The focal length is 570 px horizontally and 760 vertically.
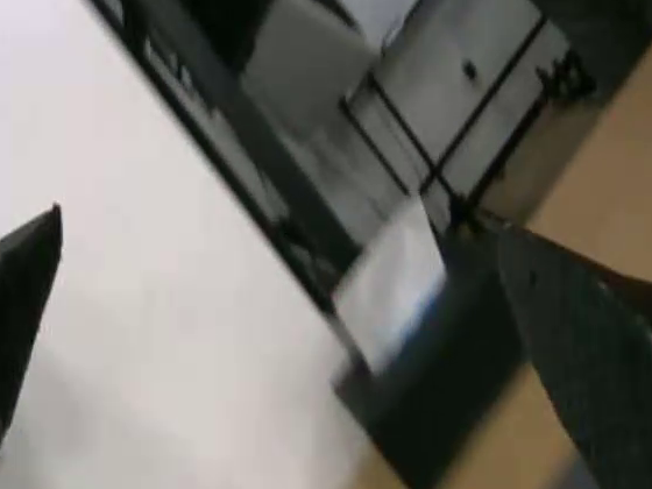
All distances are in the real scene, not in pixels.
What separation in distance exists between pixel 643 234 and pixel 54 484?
651 mm

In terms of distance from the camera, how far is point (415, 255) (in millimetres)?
603

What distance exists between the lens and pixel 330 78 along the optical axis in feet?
5.954

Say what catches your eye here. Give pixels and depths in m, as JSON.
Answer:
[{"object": "tissue box", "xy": [432, 382], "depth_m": 0.554}]

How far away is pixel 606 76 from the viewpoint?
1.354 m

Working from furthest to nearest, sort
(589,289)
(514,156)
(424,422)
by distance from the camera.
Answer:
(514,156) > (424,422) > (589,289)

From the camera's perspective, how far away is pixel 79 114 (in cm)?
60.7

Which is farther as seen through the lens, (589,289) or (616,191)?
(616,191)

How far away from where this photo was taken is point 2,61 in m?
0.579

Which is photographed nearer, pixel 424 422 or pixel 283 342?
pixel 424 422

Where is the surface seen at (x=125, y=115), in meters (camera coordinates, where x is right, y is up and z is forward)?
(-0.229, 0.111, 0.623)

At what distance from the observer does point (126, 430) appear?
0.632 metres

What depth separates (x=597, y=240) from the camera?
0.650 meters

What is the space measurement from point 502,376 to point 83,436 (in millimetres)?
452

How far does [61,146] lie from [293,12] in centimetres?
113.2

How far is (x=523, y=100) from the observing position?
3043mm

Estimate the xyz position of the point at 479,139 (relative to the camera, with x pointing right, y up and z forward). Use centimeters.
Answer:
(74.5, 39.4, 299.1)

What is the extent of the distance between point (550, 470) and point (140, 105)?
489 millimetres
